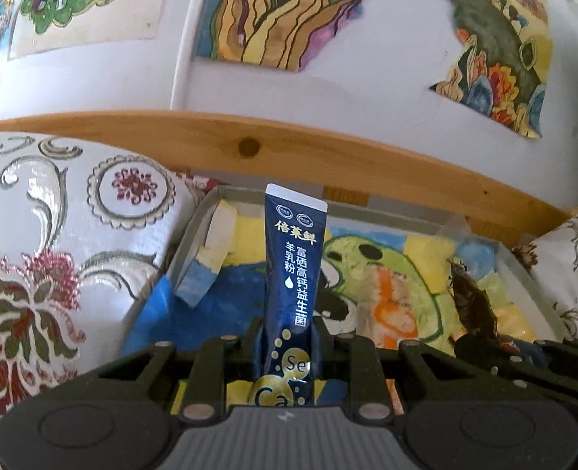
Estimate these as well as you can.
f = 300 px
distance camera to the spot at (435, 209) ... 0.31m
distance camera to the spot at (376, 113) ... 0.33m
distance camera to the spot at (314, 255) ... 0.16m
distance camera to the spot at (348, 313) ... 0.22m
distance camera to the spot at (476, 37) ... 0.29m
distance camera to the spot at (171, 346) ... 0.09m
